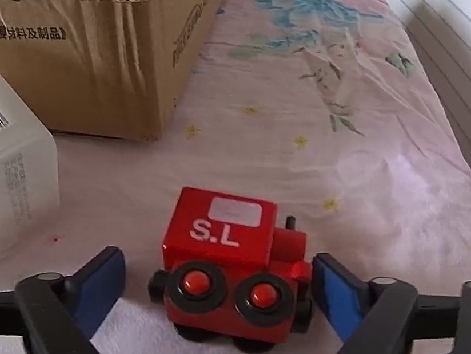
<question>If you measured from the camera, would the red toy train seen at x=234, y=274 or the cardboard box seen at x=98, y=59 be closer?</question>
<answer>The red toy train.</answer>
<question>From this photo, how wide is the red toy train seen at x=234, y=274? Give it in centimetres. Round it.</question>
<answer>5 centimetres.</answer>
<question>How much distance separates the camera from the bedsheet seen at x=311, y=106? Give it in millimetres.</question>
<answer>231 millimetres.</answer>
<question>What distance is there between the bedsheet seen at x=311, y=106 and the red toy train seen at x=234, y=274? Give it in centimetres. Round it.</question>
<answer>13 centimetres.</answer>
